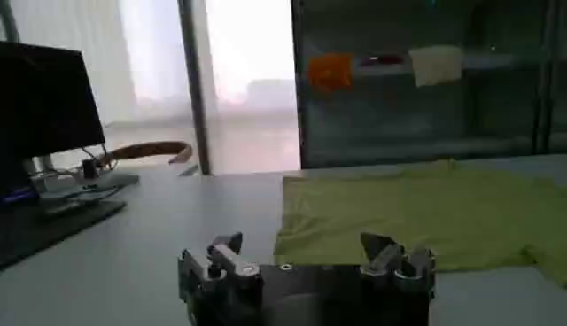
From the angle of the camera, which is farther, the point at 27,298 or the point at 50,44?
the point at 50,44

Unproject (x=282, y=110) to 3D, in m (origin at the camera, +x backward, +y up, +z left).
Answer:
(-1.874, 0.360, 0.015)

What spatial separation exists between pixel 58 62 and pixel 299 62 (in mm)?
1106

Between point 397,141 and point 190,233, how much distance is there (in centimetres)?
121.8

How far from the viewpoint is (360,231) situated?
16.76 inches

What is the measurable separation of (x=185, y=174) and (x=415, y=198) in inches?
26.05

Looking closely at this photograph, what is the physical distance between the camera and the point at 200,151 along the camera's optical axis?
6.535 ft

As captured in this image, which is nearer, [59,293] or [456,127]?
[59,293]

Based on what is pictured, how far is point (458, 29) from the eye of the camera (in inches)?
60.53

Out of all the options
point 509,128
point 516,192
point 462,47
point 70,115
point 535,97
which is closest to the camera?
point 516,192

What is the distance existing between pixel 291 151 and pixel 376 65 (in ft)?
2.63

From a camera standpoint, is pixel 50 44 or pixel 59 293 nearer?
pixel 59 293

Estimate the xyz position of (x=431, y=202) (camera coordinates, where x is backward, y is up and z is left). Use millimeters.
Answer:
(-513, -63, -258)

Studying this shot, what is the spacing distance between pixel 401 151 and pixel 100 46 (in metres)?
1.99

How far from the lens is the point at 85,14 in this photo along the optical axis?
6.171 ft

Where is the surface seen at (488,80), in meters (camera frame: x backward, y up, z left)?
(-1.448, 0.432, -1.020)

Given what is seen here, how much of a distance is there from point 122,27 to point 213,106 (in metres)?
0.77

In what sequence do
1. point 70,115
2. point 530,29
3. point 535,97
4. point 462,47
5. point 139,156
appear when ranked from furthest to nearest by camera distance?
point 139,156, point 462,47, point 530,29, point 535,97, point 70,115

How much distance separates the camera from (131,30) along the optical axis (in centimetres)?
188.3

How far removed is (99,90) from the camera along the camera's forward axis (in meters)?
1.99

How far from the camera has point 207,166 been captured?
79.31 inches

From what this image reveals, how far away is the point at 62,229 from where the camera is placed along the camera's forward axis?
49.4 cm

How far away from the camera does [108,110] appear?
201.5 cm
